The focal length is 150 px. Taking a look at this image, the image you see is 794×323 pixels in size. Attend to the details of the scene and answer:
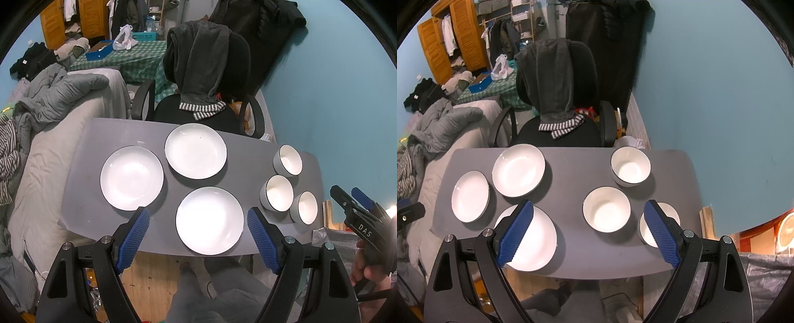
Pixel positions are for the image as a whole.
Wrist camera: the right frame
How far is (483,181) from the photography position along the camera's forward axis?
0.361 metres

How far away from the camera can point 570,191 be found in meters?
0.396

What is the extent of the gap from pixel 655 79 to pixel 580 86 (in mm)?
388

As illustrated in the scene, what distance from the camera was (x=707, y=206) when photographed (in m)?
0.322

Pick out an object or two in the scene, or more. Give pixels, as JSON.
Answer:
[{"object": "blue wall", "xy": [719, 99]}]

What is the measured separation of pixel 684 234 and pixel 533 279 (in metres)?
1.014

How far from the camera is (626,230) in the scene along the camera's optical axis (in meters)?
0.331

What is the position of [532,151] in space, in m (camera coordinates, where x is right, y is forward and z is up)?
(-0.167, 0.418, 0.026)

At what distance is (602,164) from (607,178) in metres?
0.048

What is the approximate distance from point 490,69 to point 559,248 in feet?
7.542

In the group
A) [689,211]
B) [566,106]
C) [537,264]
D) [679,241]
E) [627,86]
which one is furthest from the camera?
[627,86]

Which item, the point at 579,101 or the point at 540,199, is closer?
the point at 540,199

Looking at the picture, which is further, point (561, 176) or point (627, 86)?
point (627, 86)

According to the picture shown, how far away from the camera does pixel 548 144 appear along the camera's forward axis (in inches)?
28.28

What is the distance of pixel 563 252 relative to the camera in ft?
1.008

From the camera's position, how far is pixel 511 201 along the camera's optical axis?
361mm

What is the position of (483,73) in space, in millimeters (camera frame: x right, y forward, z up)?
(-1260, 1236, 1027)

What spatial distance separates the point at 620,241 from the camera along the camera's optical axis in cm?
31.8
